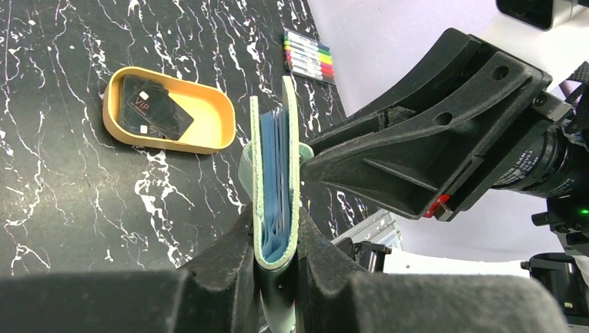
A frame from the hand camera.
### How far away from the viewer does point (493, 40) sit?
I'd estimate 7.5 in.

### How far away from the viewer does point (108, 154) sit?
I'd estimate 17.1 in.

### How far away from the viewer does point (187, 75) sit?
I'd estimate 21.6 in.

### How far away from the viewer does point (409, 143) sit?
I'd estimate 7.3 in.

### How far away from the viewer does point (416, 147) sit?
I'd estimate 7.4 in.

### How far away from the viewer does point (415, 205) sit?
I'd estimate 8.0 in.

